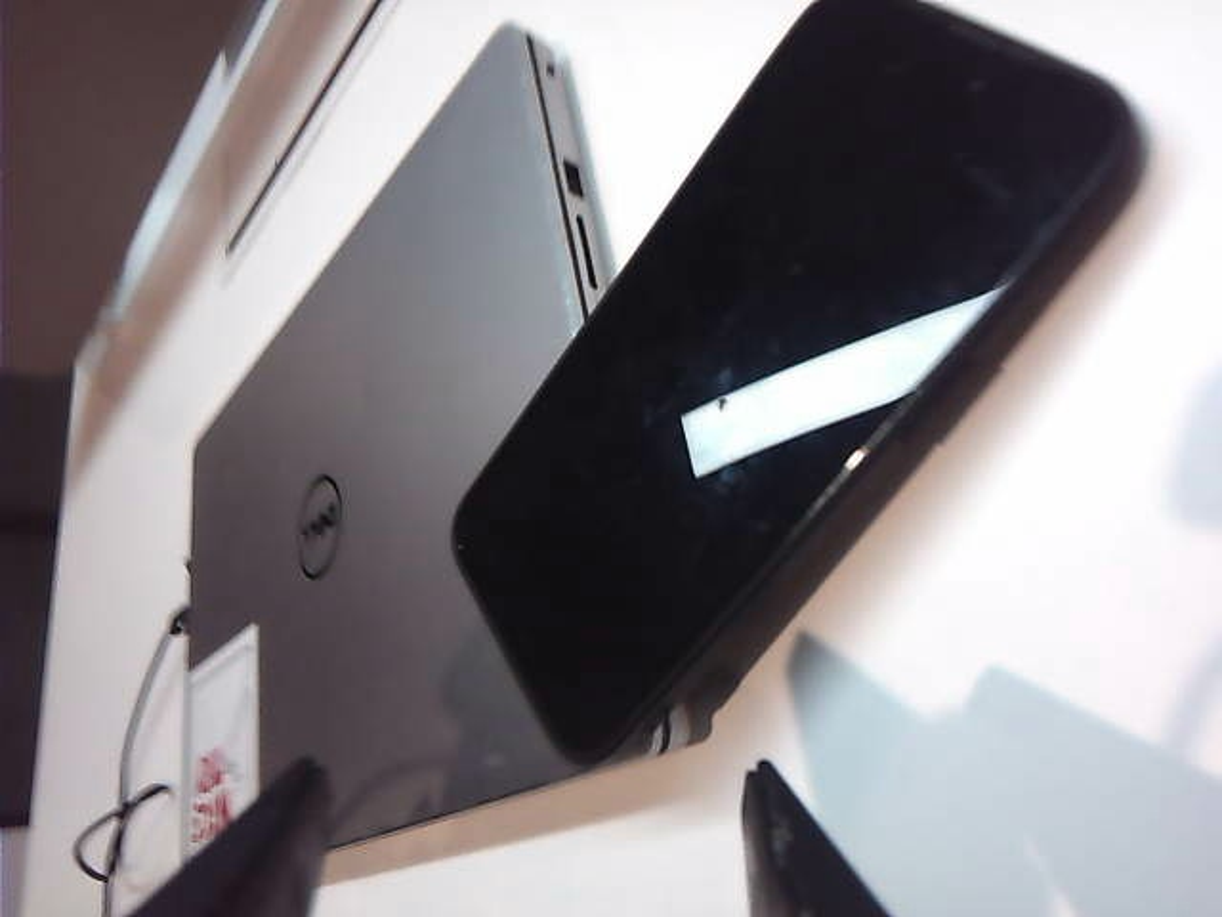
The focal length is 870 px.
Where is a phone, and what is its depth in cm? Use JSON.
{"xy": [909, 176], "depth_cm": 16.0}
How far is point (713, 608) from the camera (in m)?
0.168
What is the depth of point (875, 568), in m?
0.171
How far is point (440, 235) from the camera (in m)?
0.294
